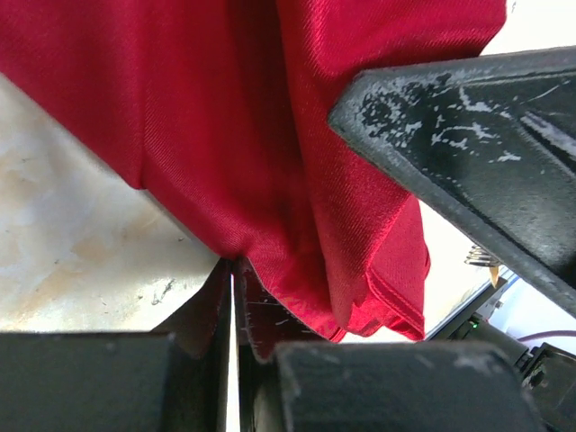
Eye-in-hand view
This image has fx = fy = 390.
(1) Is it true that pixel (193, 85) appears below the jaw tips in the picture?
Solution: No.
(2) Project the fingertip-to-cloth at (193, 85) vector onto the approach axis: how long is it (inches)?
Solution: Still 0.5 inches.
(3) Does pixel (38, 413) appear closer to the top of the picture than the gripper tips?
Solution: No.
